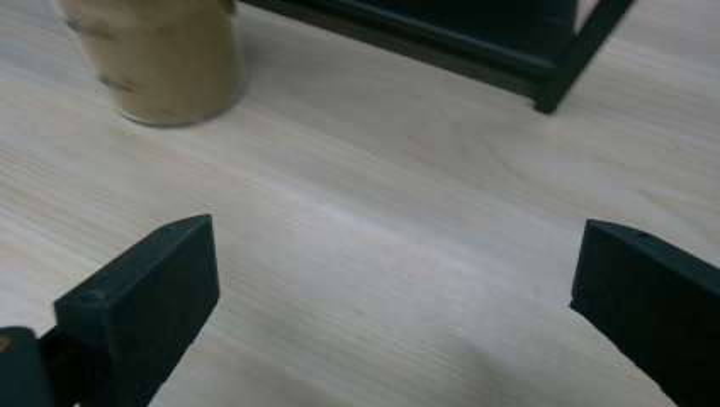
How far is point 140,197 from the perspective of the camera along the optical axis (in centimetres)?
17.9

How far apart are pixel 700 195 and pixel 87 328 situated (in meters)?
0.28

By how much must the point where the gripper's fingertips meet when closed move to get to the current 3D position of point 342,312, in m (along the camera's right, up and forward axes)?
(-0.016, -0.040, 0.043)

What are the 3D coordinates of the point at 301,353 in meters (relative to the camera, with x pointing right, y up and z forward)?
(-0.023, -0.060, 0.146)

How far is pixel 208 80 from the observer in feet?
0.62

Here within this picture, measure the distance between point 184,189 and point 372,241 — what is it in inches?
3.83

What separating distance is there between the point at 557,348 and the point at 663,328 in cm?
9.4

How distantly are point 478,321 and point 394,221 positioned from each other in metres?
0.06

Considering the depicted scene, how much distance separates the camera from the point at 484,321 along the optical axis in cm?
15.8

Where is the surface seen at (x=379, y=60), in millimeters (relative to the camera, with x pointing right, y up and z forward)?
(14, 98, 251)

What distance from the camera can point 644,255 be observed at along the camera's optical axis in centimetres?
7.3

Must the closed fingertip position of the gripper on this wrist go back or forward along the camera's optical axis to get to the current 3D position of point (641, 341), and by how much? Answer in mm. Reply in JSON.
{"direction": "back", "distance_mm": 37}

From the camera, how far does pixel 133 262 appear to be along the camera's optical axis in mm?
66

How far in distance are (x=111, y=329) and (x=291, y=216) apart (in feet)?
0.41

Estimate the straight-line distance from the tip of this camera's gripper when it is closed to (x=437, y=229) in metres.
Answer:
0.08

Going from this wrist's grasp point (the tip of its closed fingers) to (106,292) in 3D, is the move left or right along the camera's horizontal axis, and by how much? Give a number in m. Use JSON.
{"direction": "left", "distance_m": 0.048}

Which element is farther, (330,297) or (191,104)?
(191,104)

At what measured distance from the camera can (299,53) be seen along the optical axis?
25.0 cm

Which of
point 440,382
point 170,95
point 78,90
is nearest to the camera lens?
point 440,382

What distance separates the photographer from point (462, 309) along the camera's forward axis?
0.16 m

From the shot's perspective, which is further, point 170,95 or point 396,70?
point 396,70

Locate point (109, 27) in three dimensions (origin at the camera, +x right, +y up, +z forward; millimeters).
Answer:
(-104, 73, 153)

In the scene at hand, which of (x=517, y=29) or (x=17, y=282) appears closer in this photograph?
(x=17, y=282)

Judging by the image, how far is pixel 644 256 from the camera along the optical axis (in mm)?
73

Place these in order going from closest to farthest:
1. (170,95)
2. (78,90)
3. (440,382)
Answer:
1. (440,382)
2. (170,95)
3. (78,90)

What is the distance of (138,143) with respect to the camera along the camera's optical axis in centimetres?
19.7

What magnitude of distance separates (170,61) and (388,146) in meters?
0.12
